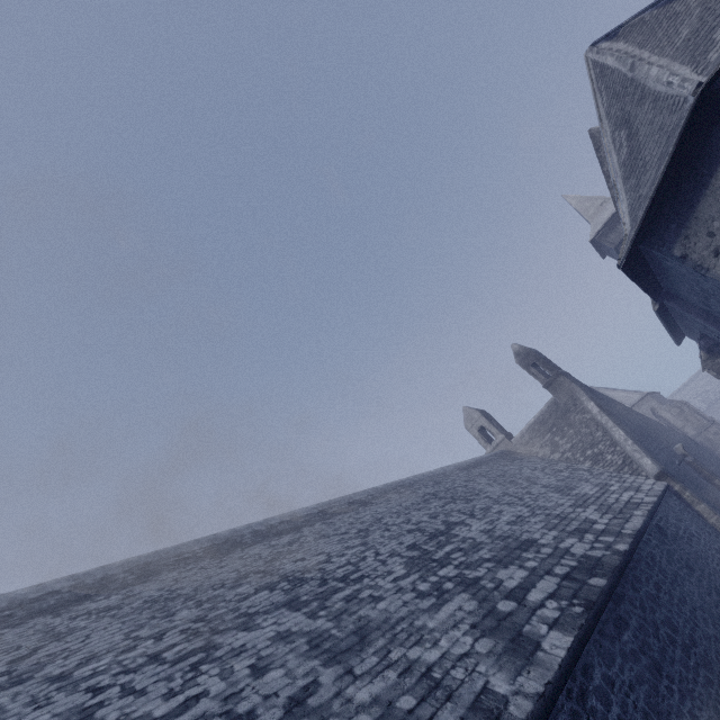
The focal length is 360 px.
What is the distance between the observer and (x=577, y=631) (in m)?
5.14

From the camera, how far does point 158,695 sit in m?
4.55

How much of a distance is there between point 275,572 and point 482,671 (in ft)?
16.8

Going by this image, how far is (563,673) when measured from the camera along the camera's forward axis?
4477 mm

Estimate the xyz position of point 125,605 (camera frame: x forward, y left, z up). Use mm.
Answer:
(7125, 4642, -4865)

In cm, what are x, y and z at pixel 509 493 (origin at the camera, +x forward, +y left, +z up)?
(1298, -537, -481)

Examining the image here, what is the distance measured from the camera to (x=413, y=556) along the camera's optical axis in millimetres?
8273

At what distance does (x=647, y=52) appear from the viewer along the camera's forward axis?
774 centimetres

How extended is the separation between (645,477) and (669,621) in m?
9.31

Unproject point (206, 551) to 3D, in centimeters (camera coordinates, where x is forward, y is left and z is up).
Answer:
(972, 415, -518)

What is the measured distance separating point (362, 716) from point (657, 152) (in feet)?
35.8

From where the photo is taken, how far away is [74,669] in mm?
5207

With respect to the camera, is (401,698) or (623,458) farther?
(623,458)

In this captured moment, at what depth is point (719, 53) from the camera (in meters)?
6.10

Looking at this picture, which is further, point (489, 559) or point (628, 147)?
point (628, 147)

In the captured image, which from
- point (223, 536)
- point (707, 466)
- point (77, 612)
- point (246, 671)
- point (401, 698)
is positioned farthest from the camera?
point (707, 466)

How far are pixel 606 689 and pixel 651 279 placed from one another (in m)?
11.3

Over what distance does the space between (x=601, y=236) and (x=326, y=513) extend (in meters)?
26.2

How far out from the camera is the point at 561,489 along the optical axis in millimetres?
13062

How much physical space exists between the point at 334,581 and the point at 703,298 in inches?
505

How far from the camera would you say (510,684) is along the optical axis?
14.0 ft

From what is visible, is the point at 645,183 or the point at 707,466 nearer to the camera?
the point at 645,183

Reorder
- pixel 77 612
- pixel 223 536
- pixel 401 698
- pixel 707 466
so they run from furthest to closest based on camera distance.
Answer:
pixel 707 466, pixel 223 536, pixel 77 612, pixel 401 698
